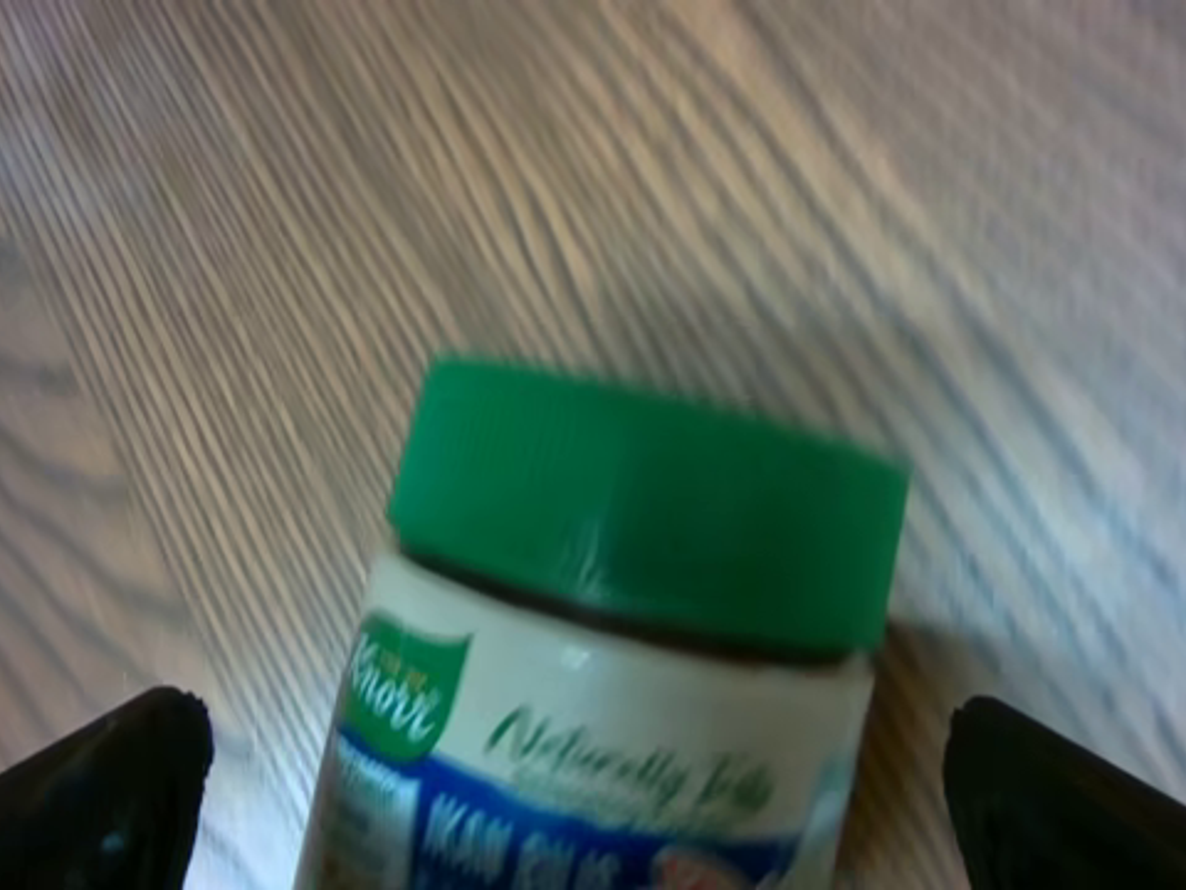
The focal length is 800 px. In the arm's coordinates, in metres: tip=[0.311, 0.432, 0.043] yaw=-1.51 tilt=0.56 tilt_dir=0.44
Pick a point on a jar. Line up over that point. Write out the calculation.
Jar: at (636, 621)
Going straight down, the gripper lands at: (589, 736)
Offset right in the picture ≈ 0.007 m
Offset up in the picture ≈ 0.016 m
Picture right, in the arm's axes = (cos(yaw), sin(yaw)) = (cos(-1.51), sin(-1.51)) = (0.061, -0.998)
Picture up, in the arm's axes = (-sin(yaw), cos(yaw)) = (0.998, 0.061)
Move = offset right × picture right + offset up × picture up = 0.007 × (0.061, -0.998) + 0.016 × (0.998, 0.061) = (0.016, -0.006) m
New position = tip + move = (0.311, 0.432) + (0.016, -0.006) = (0.327, 0.426) m
Distance to move = √(0.016² + (-0.006)²) = 0.017 m
Lined up before moving (within 0.02 m)? 0.017 < 0.02, so yes
